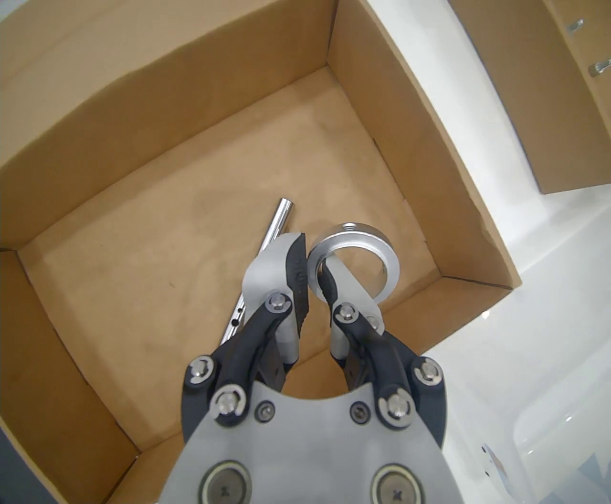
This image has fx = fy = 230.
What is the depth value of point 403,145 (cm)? Looks like 16.6 cm.
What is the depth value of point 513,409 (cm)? Looks like 20.2 cm.
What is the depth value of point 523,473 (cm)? Looks like 18.4 cm.
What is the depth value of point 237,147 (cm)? Looks like 18.7 cm.
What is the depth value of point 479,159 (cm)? Looks like 19.7 cm.
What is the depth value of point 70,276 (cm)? Looks like 17.8 cm.
